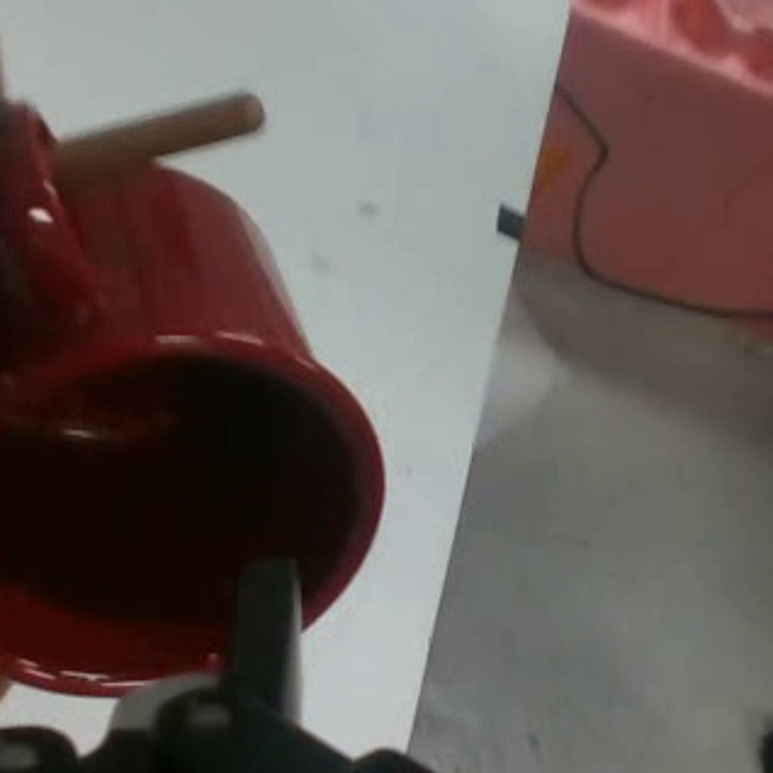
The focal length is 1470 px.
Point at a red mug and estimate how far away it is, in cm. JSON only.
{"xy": [147, 433], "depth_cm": 40.3}
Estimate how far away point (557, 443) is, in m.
1.33
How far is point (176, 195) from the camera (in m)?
0.35
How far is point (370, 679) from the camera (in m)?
0.58
